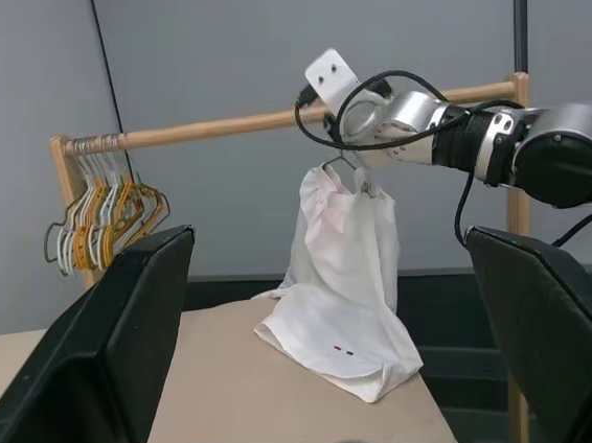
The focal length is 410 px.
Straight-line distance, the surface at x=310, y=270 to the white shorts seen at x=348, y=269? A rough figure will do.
That's roughly 9 centimetres.
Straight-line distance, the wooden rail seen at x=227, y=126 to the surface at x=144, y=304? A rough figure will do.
That's roughly 63 centimetres.
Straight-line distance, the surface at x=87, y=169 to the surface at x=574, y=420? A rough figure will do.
That's roughly 74 centimetres.
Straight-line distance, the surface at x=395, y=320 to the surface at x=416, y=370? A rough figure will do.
That's roughly 8 centimetres.
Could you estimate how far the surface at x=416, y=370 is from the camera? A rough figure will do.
About 47 centimetres.
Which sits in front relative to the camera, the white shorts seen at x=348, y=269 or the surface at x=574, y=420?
The surface at x=574, y=420.
